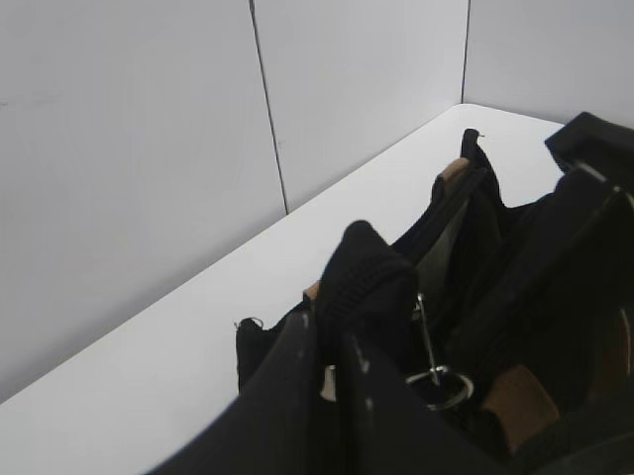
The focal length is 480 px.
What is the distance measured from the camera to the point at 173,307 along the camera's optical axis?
0.490m

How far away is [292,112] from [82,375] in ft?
1.156

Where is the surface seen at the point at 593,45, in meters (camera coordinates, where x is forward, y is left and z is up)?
(0.661, -0.369, 0.242)

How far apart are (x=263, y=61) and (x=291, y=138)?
4.06 inches

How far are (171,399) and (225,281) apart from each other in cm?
14.6

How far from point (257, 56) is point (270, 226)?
0.207 meters

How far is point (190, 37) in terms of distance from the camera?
452mm

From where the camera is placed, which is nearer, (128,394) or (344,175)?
(128,394)

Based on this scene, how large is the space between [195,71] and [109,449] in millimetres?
333

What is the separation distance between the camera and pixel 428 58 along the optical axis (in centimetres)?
73.9

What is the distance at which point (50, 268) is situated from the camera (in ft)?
1.416

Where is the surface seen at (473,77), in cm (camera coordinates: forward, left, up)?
(81.5, -25.5, 24.4)

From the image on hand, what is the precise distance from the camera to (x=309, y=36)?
55.4 cm

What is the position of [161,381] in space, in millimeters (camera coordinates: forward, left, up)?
(413, 134, -133)

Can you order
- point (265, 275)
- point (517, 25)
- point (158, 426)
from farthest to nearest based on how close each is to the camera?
point (517, 25) > point (265, 275) > point (158, 426)

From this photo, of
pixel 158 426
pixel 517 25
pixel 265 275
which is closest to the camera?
pixel 158 426

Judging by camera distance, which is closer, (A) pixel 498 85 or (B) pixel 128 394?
(B) pixel 128 394

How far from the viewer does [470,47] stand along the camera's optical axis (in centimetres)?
79.4

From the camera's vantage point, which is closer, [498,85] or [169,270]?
[169,270]

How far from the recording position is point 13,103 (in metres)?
0.368

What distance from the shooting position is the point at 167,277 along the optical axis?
1.728ft

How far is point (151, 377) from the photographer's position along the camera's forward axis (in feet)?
1.368

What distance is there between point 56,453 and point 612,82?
29.89 inches
